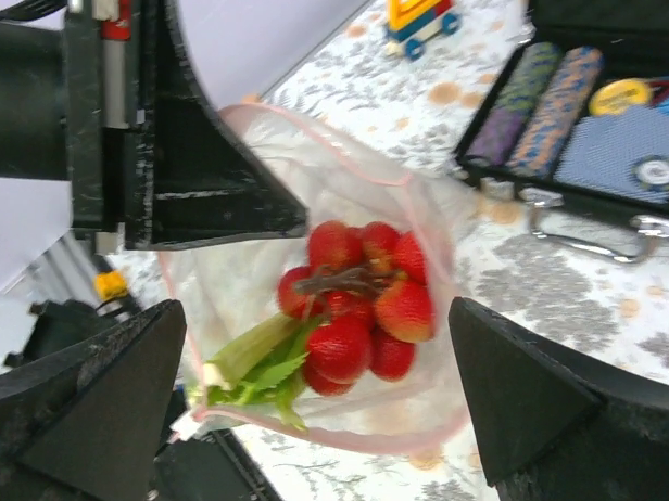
[INFO] closest to lens, pixel 241,215 or pixel 58,306: Pixel 241,215.
[INFO] camera-nearest of pixel 171,71 and pixel 228,231: Pixel 171,71.
[INFO] pixel 171,71 to pixel 84,41 dist: 3.4 cm.
[INFO] pixel 413,69 or pixel 84,41 farther away: Pixel 413,69.
[INFO] line length pixel 241,215 to pixel 228,231: 1.0 cm.
[INFO] pixel 400,22 z distance from camera: 62.1 cm.
